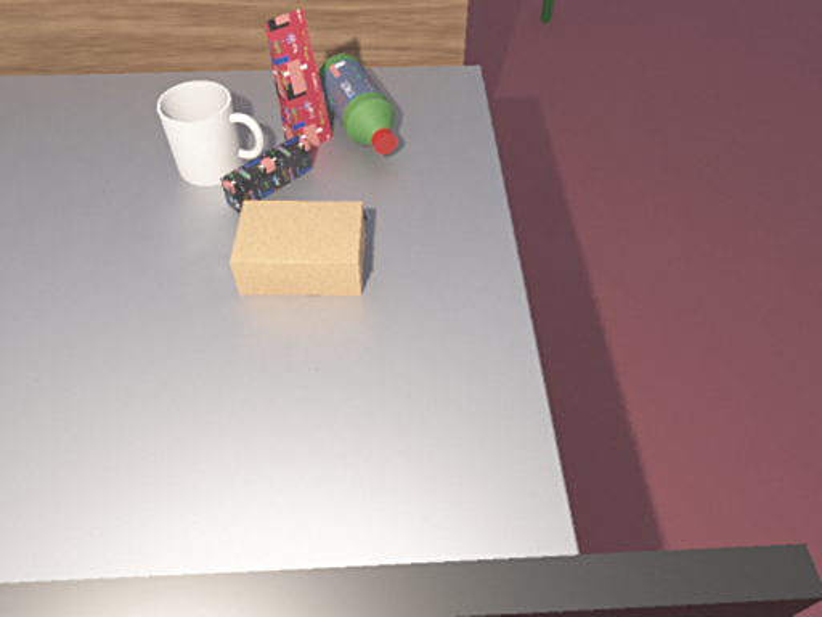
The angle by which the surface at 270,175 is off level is 89 degrees.
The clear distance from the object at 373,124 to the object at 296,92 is 0.4 in.
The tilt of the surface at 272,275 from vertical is 0 degrees.
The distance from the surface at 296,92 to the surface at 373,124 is 4.0 in.
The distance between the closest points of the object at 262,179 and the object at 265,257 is 1.6 in.
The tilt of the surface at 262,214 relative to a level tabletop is 0 degrees.
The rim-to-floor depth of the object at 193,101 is 3.4 in.
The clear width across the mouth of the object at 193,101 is 3.1 in.
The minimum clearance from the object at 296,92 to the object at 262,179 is 0.7 in.
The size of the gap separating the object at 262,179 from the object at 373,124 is 2.2 in.
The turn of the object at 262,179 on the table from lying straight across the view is 45 degrees.
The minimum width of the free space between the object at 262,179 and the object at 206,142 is 0.5 in.
